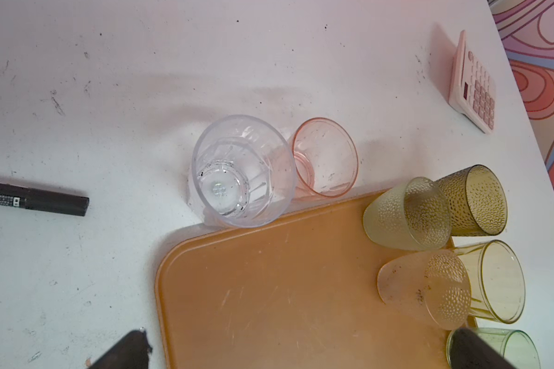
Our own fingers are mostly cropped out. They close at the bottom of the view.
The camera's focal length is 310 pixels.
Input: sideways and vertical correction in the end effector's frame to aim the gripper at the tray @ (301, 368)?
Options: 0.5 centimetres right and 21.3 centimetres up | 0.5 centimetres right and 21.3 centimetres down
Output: 0.5 centimetres right and 21.3 centimetres down
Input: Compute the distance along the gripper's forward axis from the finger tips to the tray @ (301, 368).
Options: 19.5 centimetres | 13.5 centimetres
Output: 13.5 centimetres
